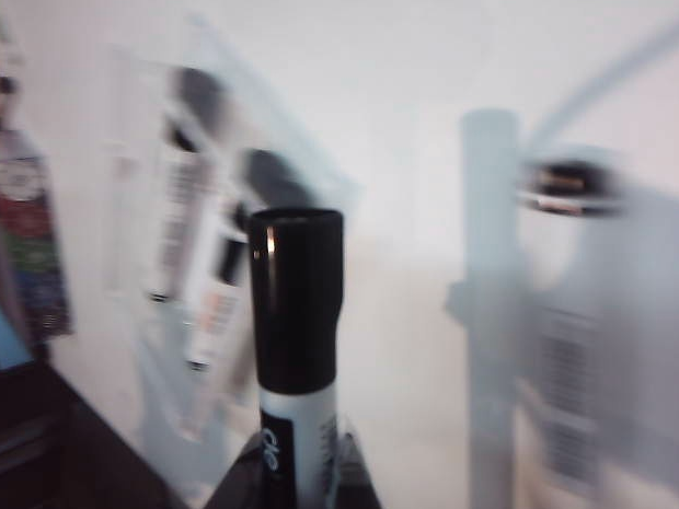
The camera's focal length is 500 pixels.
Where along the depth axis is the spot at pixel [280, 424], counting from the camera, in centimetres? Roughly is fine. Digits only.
8
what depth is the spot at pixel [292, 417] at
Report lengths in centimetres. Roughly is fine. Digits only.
8
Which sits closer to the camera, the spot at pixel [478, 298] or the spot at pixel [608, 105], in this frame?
spot at pixel [608, 105]
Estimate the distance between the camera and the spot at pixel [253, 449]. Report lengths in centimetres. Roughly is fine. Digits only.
9
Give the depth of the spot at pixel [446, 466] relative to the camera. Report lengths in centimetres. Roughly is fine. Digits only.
17
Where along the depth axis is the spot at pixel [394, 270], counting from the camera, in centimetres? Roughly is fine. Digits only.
16
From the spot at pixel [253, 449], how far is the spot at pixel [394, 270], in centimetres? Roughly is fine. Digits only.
8
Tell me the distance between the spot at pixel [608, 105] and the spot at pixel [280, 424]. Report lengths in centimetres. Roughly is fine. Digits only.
9
